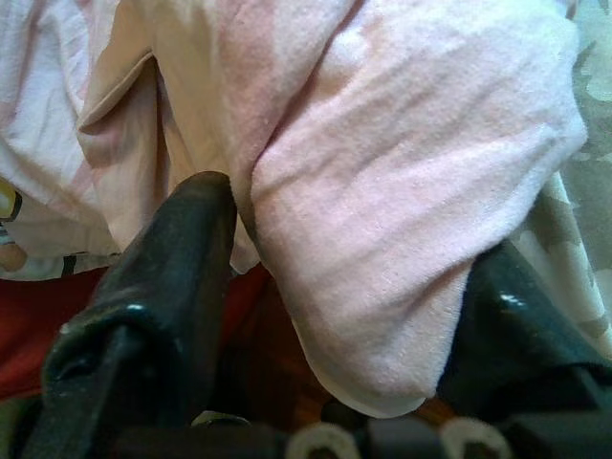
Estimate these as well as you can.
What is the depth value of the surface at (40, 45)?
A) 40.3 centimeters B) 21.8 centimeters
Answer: B)
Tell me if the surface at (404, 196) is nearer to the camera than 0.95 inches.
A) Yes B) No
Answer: B)
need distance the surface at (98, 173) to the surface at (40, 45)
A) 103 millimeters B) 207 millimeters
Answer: A)
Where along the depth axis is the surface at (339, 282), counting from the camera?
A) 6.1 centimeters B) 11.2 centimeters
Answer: A)
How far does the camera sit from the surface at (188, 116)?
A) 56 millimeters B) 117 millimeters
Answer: B)
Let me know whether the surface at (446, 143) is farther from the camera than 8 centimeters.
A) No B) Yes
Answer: A)
